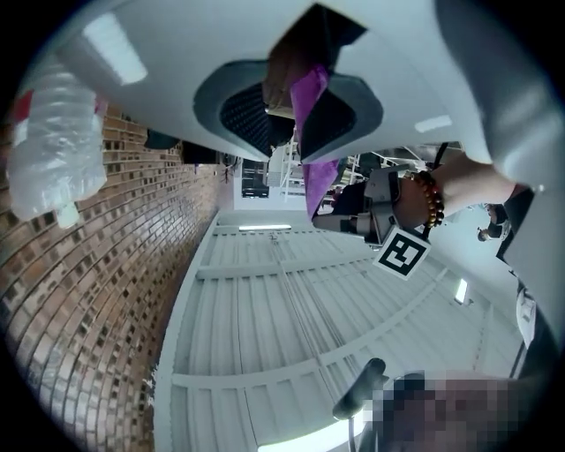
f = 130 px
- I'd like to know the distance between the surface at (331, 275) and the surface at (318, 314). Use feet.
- 3.5 ft
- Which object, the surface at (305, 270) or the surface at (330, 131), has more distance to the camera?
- the surface at (305, 270)
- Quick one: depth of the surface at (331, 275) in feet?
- 9.4 ft
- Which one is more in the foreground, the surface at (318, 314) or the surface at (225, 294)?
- the surface at (318, 314)
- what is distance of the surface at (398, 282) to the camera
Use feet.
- 8.1 ft
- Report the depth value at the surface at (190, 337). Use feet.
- 5.1 ft
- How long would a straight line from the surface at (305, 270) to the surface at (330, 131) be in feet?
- 10.3 ft
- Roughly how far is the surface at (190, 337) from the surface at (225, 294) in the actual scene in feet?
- 3.3 ft
